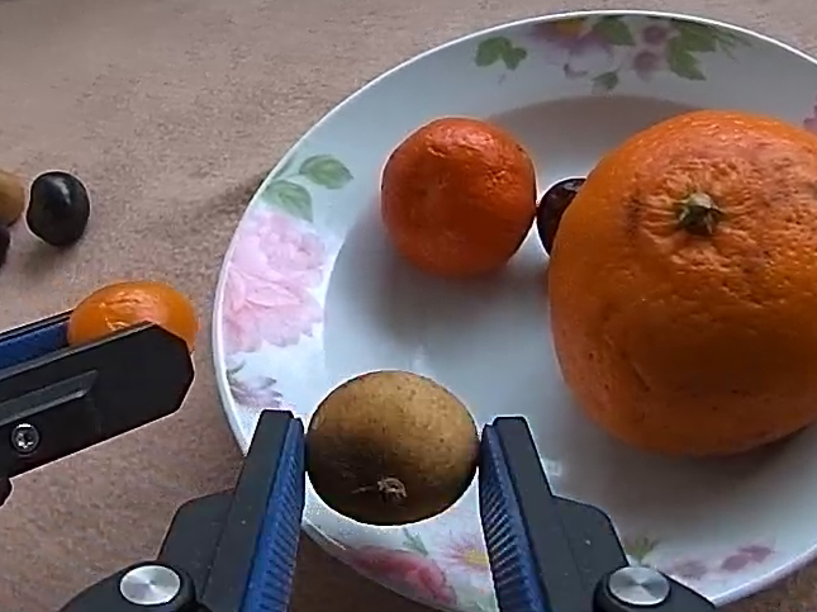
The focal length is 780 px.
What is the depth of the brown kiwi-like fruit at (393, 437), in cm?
12.2
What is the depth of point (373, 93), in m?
0.233
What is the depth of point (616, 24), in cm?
22.4
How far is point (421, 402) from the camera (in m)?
0.118
